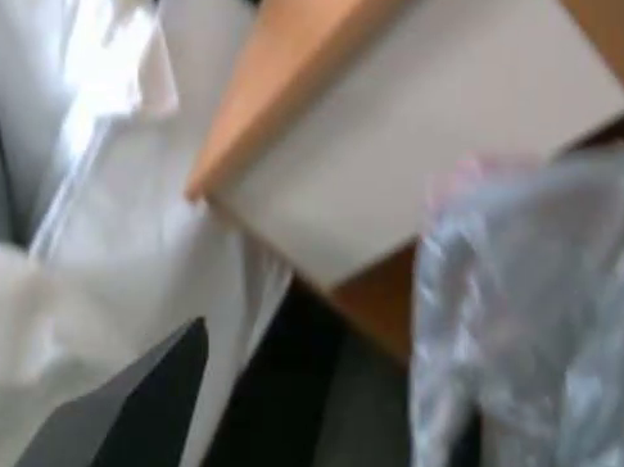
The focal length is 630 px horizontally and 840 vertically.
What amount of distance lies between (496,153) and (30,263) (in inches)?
14.58

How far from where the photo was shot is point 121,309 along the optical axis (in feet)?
2.014

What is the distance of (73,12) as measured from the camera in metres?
0.722

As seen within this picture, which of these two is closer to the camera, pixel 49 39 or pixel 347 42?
pixel 347 42

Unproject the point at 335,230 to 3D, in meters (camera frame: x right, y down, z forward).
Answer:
(0.024, -0.002, 0.581)

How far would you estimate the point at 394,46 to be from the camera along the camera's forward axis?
1.333ft

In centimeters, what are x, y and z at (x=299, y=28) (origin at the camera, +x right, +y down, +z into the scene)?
(-0.8, -11.7, 47.7)

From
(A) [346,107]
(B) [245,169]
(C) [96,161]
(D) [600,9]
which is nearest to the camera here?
(D) [600,9]

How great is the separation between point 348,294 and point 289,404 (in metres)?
0.109

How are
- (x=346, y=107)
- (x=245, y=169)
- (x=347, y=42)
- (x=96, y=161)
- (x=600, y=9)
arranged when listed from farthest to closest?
(x=96, y=161)
(x=245, y=169)
(x=346, y=107)
(x=347, y=42)
(x=600, y=9)

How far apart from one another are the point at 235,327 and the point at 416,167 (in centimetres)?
26.1

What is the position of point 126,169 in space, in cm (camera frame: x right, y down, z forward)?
(-18.1, -4.8, 65.9)

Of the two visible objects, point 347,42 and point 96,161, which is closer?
point 347,42

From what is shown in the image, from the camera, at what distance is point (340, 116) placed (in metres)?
0.472

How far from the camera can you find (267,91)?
0.480 meters

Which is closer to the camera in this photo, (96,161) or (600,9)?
(600,9)

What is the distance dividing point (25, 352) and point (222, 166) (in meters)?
0.178

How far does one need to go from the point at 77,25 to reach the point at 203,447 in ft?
1.220

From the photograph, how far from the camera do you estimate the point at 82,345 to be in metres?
0.517

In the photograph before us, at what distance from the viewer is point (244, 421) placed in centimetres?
64.9

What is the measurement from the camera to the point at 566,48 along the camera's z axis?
14.05 inches

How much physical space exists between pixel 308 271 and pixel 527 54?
324mm

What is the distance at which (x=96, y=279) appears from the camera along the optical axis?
2.019 feet
